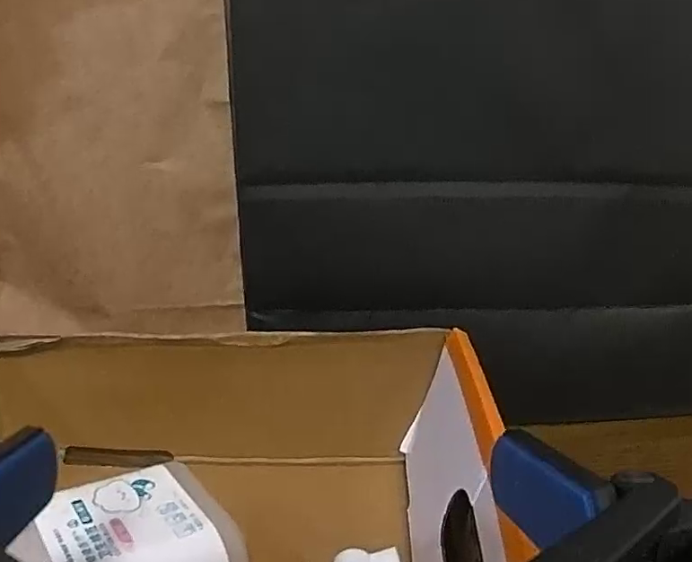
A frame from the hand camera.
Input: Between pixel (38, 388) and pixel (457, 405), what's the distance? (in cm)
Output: 20.1 cm
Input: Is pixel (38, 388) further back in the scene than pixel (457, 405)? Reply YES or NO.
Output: YES
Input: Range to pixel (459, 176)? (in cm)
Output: 30.7 cm
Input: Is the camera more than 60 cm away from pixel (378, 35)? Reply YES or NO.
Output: NO
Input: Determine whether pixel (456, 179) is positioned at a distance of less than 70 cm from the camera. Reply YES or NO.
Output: YES
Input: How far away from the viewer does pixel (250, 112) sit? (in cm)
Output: 30.2 cm
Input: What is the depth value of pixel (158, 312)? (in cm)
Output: 36.7 cm
